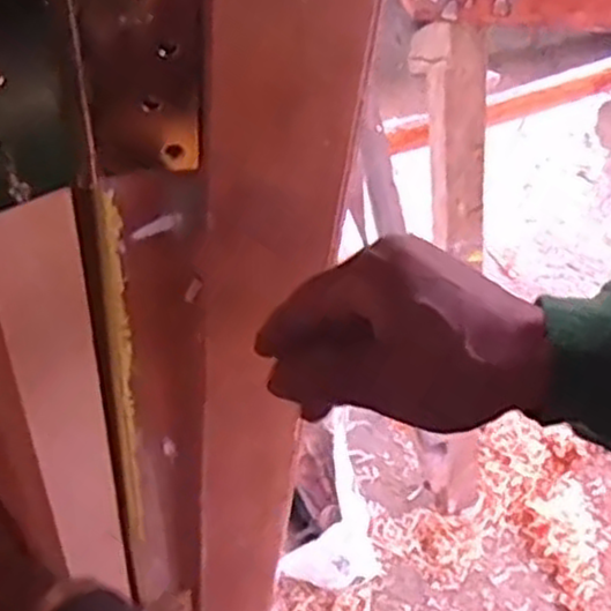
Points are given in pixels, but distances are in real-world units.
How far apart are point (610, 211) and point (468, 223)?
1089 millimetres

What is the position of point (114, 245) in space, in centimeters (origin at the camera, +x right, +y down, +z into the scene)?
(-9.0, -2.8, 40.0)

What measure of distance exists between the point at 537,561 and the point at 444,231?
2.229 ft

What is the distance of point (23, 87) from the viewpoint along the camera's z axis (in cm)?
30.9

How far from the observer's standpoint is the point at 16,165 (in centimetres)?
33.3

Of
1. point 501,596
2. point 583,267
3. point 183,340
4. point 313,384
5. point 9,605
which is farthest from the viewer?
point 583,267

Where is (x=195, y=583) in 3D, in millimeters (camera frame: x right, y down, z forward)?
(-94, 238, 738)

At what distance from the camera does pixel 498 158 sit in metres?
1.95

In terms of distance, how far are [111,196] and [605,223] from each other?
5.382ft

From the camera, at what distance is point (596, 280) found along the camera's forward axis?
1.77 meters

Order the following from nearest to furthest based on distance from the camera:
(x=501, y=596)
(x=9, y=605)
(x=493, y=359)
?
1. (x=493, y=359)
2. (x=9, y=605)
3. (x=501, y=596)

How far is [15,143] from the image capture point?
0.33 meters

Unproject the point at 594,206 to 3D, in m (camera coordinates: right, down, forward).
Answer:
(0.625, -0.216, 1.865)

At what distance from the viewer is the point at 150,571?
703 mm

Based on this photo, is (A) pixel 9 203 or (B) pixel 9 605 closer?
(A) pixel 9 203

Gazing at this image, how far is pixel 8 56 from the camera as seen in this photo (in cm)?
29.7

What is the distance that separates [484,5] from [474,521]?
0.92 m

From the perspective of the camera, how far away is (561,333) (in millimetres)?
335

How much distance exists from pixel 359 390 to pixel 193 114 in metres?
0.13

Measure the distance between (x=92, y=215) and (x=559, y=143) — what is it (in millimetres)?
1786

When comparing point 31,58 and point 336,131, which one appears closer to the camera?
point 31,58

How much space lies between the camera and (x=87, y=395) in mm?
477
